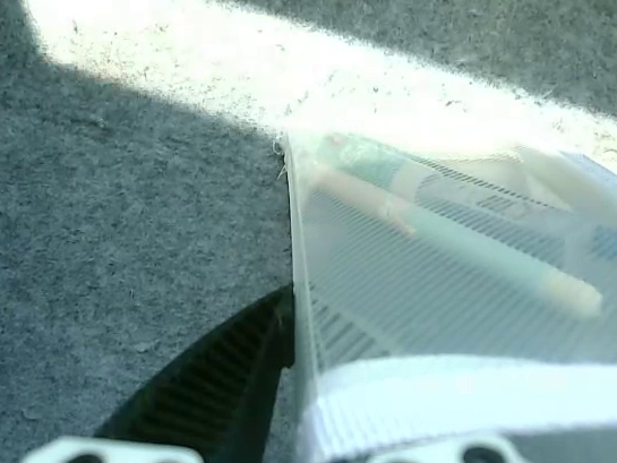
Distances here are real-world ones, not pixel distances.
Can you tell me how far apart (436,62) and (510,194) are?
0.266 feet

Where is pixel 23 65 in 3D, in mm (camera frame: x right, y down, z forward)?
(-143, -83, 256)

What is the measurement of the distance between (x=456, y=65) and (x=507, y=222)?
0.306 feet

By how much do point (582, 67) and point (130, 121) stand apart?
0.240 m

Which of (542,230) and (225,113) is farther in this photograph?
(225,113)

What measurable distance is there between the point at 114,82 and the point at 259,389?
0.206 m

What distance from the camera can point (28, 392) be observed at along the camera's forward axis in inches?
10.27

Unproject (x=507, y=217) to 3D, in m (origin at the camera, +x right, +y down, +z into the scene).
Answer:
(0.091, -0.006, 0.233)

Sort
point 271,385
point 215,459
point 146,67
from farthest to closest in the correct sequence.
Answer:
point 146,67
point 271,385
point 215,459

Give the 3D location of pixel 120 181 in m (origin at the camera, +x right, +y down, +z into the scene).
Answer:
(-0.096, -0.025, 0.261)

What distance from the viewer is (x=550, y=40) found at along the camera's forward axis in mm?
273

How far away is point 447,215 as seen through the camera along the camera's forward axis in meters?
0.228

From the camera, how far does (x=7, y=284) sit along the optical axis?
0.848ft

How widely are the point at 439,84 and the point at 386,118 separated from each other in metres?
0.034

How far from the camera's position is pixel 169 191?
26.3 cm

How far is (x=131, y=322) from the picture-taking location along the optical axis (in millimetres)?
263

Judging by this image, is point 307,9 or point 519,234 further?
point 307,9

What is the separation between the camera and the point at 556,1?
0.892 ft

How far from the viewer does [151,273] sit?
0.864 feet

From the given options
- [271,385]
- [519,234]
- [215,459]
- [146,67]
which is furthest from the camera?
[146,67]

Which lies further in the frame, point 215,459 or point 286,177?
point 286,177

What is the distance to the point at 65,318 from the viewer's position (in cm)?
26.1

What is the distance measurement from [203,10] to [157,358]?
0.590 feet
